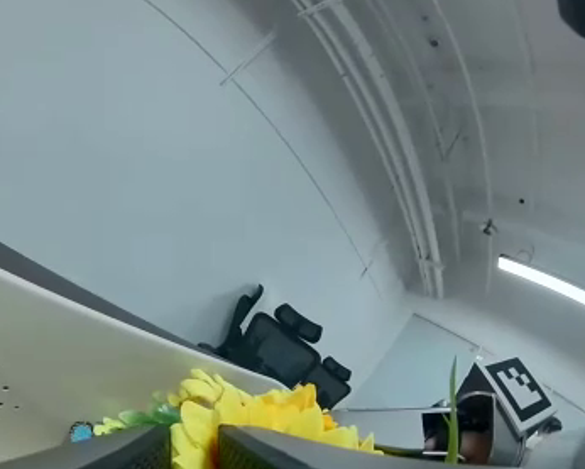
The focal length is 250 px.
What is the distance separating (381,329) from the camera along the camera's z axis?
3718 mm

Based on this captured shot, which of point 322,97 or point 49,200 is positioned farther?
point 322,97

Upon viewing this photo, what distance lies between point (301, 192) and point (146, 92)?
136.2 centimetres

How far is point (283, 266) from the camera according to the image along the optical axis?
220.1 centimetres

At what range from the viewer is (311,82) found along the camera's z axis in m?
2.108

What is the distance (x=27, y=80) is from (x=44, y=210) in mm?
757

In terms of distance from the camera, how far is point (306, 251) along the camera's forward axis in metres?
2.360

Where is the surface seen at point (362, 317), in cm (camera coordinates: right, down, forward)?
(92.2, 100.4, 324.7)

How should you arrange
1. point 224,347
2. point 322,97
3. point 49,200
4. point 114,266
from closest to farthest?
point 49,200
point 114,266
point 224,347
point 322,97

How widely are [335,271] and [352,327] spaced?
931 millimetres

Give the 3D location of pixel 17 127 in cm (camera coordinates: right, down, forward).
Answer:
(-133.9, -68.6, 83.1)

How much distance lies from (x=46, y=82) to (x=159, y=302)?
5.059 feet

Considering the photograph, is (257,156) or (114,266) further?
(257,156)

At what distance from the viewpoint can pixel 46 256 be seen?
3.276ft

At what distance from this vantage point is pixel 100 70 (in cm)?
109.8

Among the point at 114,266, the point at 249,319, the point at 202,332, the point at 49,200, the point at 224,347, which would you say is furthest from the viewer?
the point at 249,319

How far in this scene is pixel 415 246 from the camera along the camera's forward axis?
3.085 m

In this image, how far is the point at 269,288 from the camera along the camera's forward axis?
2150 millimetres

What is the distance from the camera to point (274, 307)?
222.4cm

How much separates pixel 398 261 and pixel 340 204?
5.077ft

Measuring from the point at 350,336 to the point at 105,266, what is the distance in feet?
9.483

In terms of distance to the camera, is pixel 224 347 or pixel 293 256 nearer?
pixel 224 347

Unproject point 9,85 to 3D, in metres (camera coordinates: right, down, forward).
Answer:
(-1.347, -0.933, 0.762)
